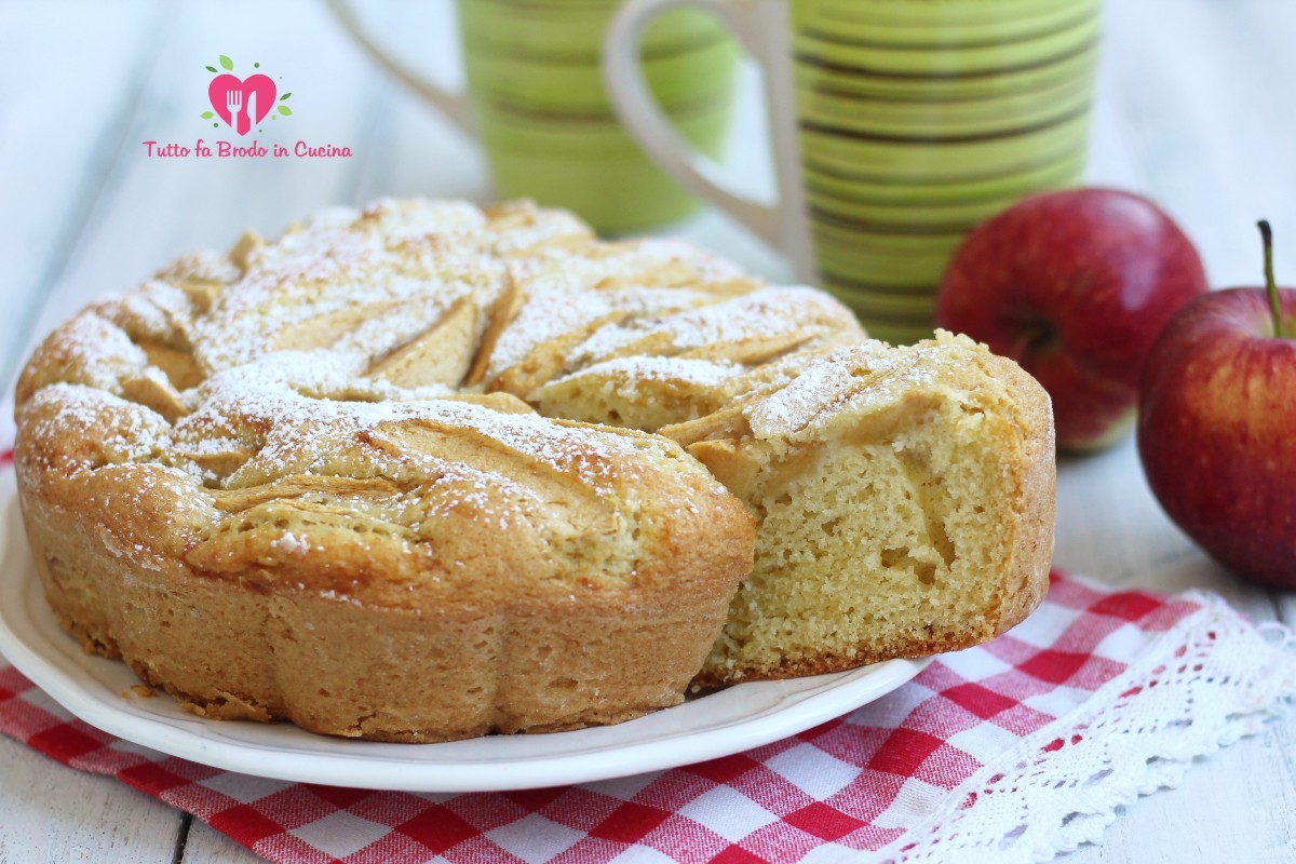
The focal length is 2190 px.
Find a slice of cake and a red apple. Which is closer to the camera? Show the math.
Slice of cake: at (882, 508), depth: about 45.3 cm
Red apple: at (1074, 298), depth: about 55.9 cm
Compare the depths: 45.3 < 55.9
Closer: slice of cake
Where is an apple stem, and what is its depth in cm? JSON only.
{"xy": [1270, 278], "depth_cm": 52.0}
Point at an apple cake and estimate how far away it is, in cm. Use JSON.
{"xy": [513, 480], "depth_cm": 43.8}
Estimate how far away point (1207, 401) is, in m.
0.506
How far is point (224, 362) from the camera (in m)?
0.489
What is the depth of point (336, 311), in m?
0.506
